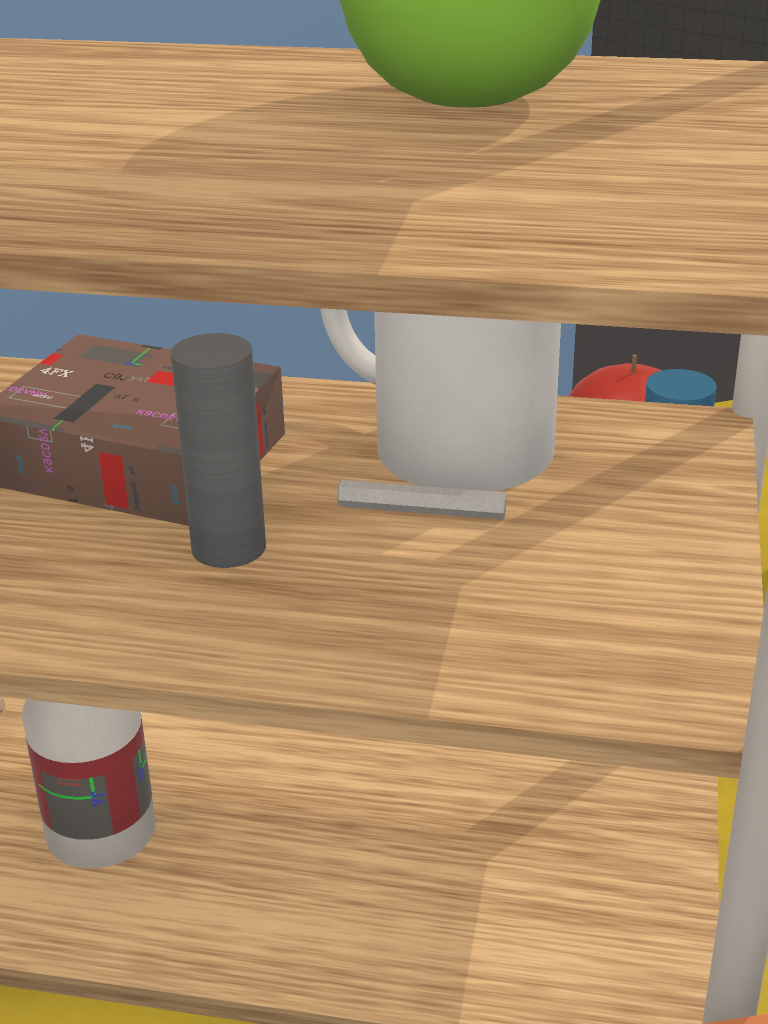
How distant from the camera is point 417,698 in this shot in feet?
1.37

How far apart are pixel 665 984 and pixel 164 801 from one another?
20.6 cm

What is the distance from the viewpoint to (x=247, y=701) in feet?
1.38

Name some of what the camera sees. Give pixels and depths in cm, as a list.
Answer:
- cylinder [219, 448]: 45.3 cm
- box [109, 428]: 49.8 cm

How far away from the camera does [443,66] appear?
0.42 metres

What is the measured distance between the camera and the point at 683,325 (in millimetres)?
334

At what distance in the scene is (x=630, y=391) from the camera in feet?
2.45

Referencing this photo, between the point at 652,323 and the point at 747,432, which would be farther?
the point at 747,432

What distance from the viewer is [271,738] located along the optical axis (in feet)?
1.99

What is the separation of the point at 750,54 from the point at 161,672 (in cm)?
364.7

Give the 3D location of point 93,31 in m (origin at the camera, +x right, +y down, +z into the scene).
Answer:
(-0.202, -0.335, 1.007)

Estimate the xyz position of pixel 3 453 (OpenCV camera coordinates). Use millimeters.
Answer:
(-135, -21, 514)

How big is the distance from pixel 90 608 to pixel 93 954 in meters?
0.14

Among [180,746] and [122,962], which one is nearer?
[122,962]

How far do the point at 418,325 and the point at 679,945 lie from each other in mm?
236

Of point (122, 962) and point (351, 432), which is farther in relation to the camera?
point (351, 432)

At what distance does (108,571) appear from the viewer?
1.564 ft

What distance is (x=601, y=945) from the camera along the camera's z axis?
510 mm
